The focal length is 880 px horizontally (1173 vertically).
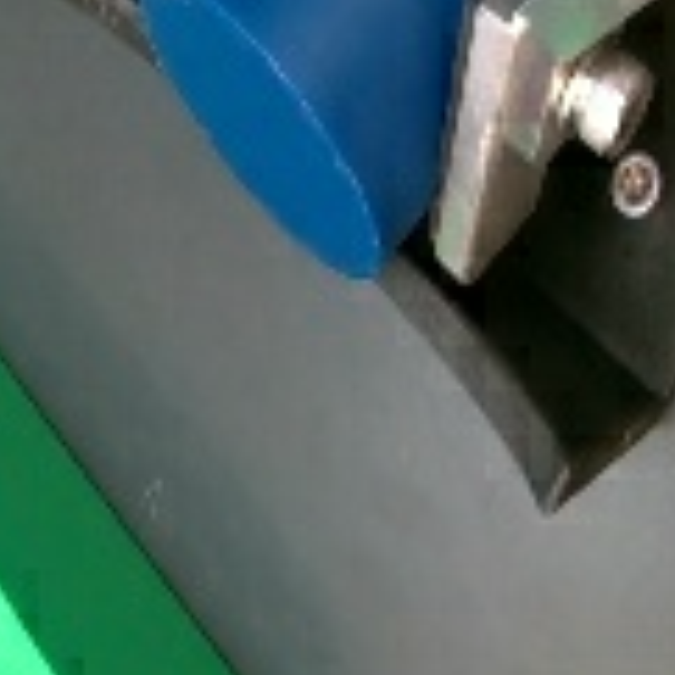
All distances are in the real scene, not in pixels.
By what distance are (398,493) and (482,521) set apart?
22mm

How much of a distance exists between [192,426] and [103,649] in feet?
0.168

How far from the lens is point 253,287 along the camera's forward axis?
0.236 metres

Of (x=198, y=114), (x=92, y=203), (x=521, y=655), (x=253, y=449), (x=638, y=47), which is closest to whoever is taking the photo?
(x=198, y=114)

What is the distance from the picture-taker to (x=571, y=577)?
0.197 m

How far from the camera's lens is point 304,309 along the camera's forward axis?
0.228m

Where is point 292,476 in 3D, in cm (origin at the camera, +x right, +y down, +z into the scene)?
(-1.2, 2.7, 23.2)

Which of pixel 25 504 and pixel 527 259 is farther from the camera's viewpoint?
pixel 25 504

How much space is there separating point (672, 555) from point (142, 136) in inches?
6.45

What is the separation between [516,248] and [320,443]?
66 mm

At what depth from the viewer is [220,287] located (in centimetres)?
24.2

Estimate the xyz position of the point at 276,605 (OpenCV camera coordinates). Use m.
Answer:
(-0.017, 0.053, 0.236)

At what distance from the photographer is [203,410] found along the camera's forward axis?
24.6cm

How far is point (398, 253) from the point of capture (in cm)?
15.1

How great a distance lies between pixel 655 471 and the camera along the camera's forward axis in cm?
18.7

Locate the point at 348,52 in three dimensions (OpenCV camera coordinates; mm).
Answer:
(2, -30, 122)

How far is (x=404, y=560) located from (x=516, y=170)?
10.7 cm

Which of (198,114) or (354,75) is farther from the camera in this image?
(198,114)

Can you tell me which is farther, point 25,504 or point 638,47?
point 25,504

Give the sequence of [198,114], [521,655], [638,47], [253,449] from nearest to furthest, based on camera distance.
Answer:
[198,114], [638,47], [521,655], [253,449]

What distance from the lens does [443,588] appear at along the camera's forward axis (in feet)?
0.695

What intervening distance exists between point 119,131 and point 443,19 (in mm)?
154

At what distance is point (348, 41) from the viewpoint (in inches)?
4.81
